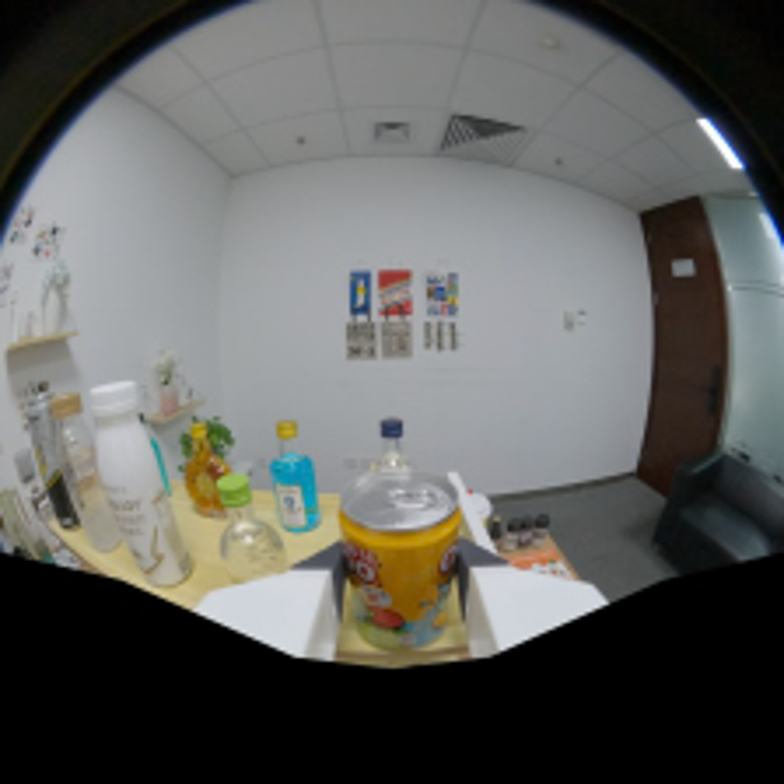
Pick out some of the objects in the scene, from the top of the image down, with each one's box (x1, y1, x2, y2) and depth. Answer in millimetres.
- wall poster: [378, 270, 413, 315]; 1844 mm
- wall poster: [427, 273, 458, 318]; 1855 mm
- green potted plant: [154, 350, 182, 413]; 1185 mm
- green potted plant: [178, 416, 234, 472]; 1290 mm
- blue liquid bottle: [270, 420, 322, 532]; 231 mm
- amber liquid bottle: [186, 424, 231, 518]; 240 mm
- clear glass bottle: [217, 472, 287, 581]; 132 mm
- clear glass bottle: [500, 518, 518, 553]; 614 mm

